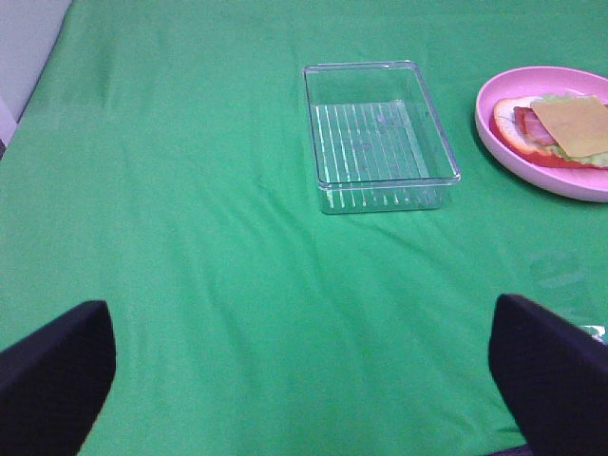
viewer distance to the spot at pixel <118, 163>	506 mm
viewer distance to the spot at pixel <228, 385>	358 mm
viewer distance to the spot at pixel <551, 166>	495 mm
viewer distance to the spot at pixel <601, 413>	82 mm
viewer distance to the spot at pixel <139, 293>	406 mm
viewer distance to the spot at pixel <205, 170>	502 mm
